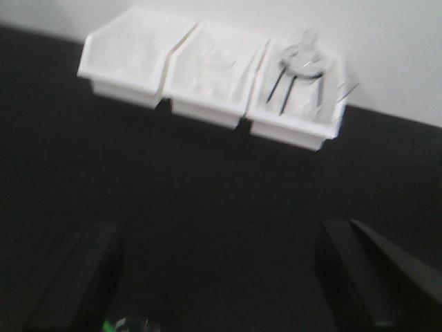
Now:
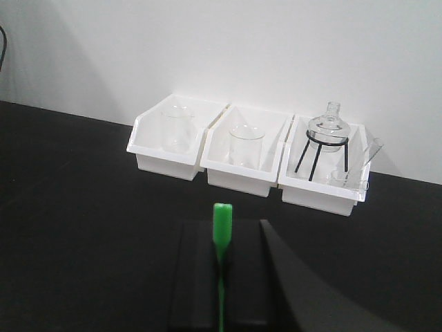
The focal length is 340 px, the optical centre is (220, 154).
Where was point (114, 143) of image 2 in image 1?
[65, 62]
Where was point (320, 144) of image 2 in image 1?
[294, 76]
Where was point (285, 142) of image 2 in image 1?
[257, 72]
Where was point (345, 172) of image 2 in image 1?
[318, 106]
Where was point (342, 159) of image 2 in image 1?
[316, 92]
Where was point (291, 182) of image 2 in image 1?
[260, 115]
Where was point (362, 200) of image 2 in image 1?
[334, 136]
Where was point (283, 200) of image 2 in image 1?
[251, 133]
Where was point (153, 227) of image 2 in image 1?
[110, 160]
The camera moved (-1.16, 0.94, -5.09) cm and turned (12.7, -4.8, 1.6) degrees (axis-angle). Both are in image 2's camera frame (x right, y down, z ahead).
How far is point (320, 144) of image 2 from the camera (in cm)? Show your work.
Match in image 1: (294, 76)
Lens distortion: small
With the camera's turn undone = (294, 76) rotated by (-12.7, 4.8, -1.6) degrees = (321, 149)
Shift in y = 149 - 144 = 5 px, too small to triangulate
Depth by eye ≈ 64.2 cm
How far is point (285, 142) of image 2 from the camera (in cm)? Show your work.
Match in image 1: (257, 72)
Lens distortion: small
With the camera's turn undone = (257, 72) rotated by (-12.7, 4.8, -1.6) degrees = (284, 147)
Shift in y = 147 - 142 = 5 px, too small to triangulate
Depth by eye ≈ 66.4 cm
